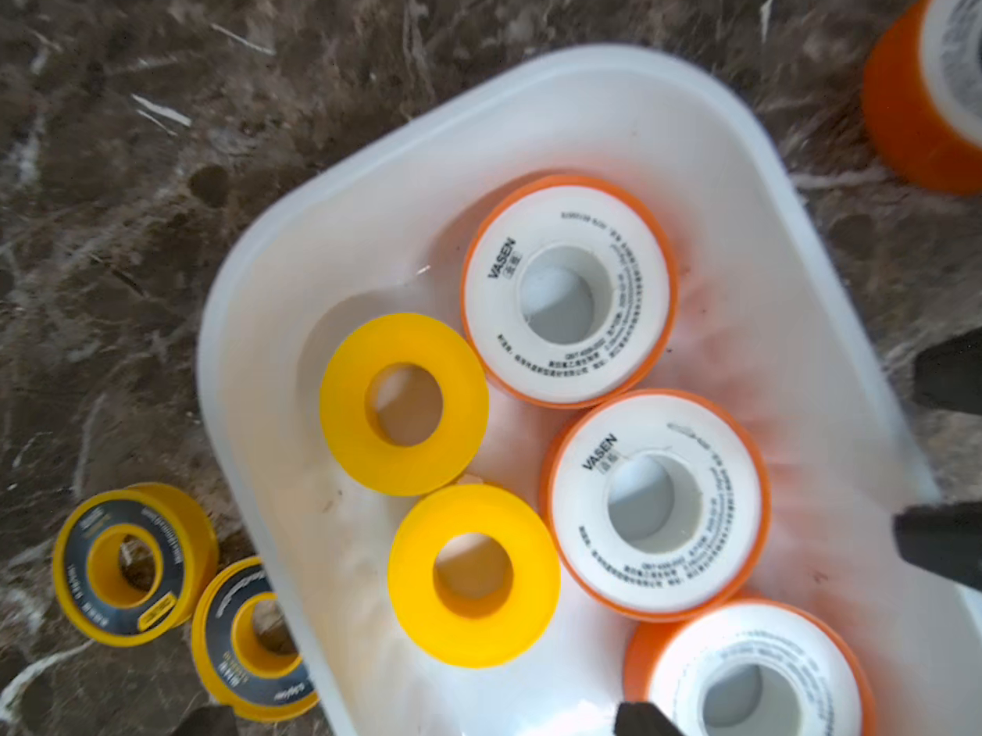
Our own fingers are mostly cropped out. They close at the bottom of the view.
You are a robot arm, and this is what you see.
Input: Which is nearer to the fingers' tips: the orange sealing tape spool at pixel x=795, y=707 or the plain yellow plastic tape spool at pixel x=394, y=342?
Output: The plain yellow plastic tape spool.
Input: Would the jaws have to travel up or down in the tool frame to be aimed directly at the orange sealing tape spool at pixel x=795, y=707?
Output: Down.
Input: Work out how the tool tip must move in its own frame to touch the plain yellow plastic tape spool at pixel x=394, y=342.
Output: 0.9 cm left, 3.3 cm up and 10.8 cm forward.
